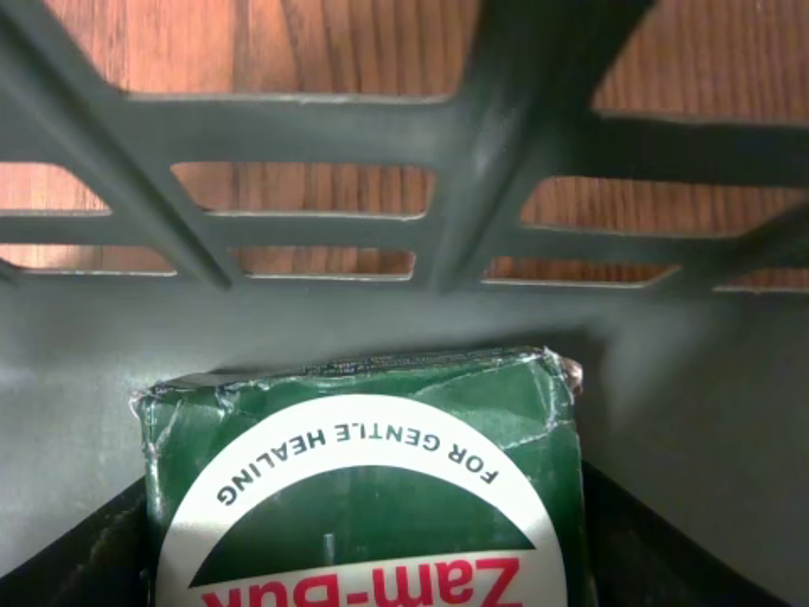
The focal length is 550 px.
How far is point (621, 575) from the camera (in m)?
0.062
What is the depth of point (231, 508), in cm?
6.9
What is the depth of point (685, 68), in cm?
13.9
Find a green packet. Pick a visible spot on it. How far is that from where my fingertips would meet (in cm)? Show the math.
Where the fingertips would meet: at (356, 497), depth ≈ 9.5 cm
Green packet: at (364, 481), depth ≈ 6.9 cm
Ahead = object depth − fingertip depth = 6.9 − 9.5 = -2.6 cm
Right of the fingertips ≈ 0.1 cm
Down from the fingertips ≈ -1.1 cm
Distance = √(ahead² + right² + down²) = √((-2.6)² + 0.1² + (-1.1)²) = 2.8 cm
